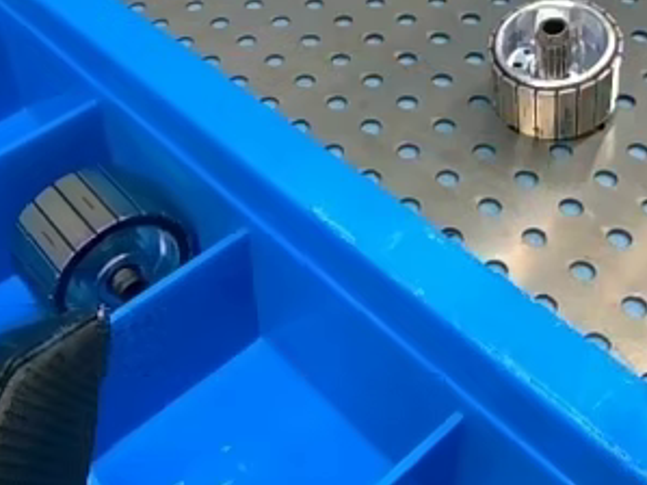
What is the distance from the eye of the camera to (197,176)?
168 mm

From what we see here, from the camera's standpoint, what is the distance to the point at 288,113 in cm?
26.0

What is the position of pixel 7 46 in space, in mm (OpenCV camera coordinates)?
(-85, -53, 225)

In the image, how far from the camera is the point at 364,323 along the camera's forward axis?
0.14 m

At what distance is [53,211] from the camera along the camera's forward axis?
0.17 m

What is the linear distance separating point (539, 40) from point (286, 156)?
4.63 inches

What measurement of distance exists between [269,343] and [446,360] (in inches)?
2.56

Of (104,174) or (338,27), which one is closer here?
(104,174)

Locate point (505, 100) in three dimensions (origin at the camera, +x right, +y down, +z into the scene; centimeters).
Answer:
(5.3, -4.1, 24.7)

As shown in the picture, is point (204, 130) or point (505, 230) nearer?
point (204, 130)

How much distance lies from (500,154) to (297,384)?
0.327 ft

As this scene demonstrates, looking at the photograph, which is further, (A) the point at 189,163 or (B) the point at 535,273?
(B) the point at 535,273

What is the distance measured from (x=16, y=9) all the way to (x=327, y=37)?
112 millimetres

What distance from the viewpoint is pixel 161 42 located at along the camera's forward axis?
0.18 meters

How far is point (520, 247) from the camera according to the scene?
0.22 m

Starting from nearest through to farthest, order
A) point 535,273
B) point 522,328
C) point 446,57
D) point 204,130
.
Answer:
point 522,328, point 204,130, point 535,273, point 446,57

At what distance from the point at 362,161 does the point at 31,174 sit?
0.10 meters

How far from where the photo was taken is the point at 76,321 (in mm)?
94

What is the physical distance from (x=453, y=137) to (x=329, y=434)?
0.11 meters

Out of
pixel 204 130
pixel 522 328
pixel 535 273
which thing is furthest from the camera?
pixel 535 273

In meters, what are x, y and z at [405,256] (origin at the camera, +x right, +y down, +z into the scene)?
(0.013, 0.002, 0.135)

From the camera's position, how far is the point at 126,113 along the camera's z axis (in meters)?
0.18

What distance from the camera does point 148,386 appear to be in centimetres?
17.3
